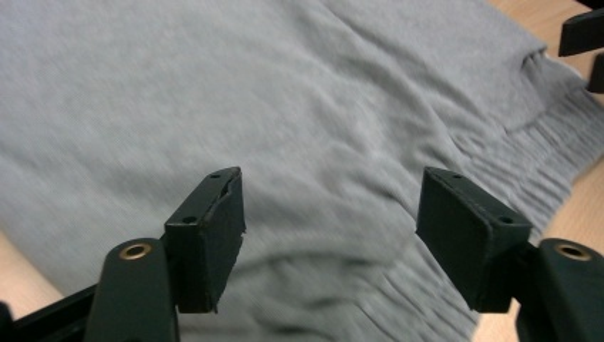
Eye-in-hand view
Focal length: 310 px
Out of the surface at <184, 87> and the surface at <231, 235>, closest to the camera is the surface at <231, 235>.
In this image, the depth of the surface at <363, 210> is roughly 0.158 meters.
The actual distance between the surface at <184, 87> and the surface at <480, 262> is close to 0.176 meters.
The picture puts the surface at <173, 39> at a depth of 0.207 meters.
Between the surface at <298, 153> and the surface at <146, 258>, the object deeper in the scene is the surface at <298, 153>.
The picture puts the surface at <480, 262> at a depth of 0.070 meters.
